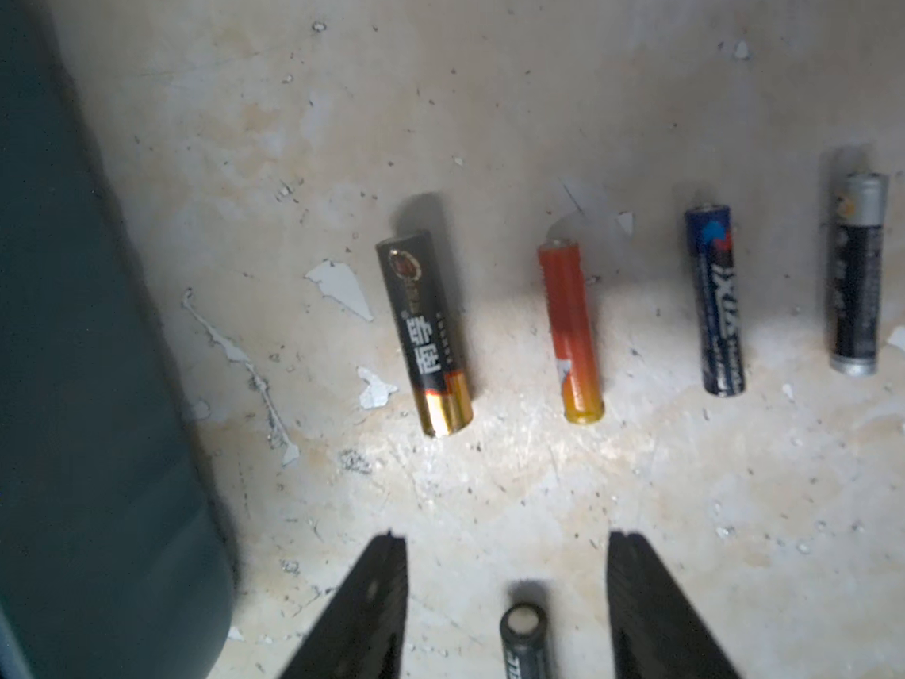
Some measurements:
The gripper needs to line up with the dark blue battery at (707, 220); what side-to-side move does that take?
45 mm to the right
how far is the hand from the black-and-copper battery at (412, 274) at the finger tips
approximately 64 mm
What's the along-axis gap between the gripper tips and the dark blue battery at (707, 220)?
approximately 49 mm
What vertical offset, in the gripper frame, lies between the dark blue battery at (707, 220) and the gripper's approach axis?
42 mm up
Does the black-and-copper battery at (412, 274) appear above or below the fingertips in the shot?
above
